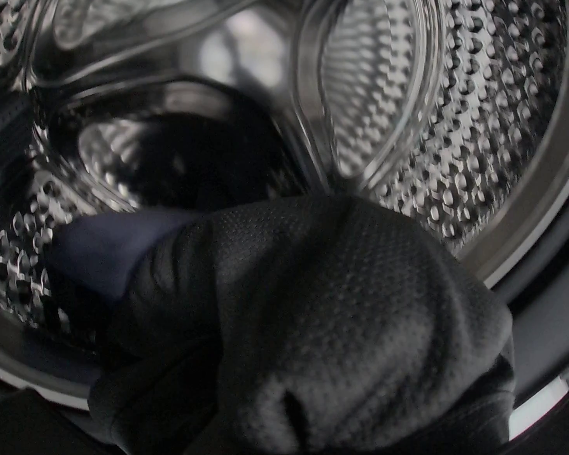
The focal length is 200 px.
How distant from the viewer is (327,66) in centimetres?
15.9

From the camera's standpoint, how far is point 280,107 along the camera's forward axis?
0.18 meters

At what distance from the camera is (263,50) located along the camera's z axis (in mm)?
137

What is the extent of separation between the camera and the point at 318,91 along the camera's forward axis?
0.566 feet

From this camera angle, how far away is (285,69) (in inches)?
5.96

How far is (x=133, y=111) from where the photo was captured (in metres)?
0.16

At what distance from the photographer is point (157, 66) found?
0.430 ft

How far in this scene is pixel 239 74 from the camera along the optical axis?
151 millimetres

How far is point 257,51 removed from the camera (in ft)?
0.45
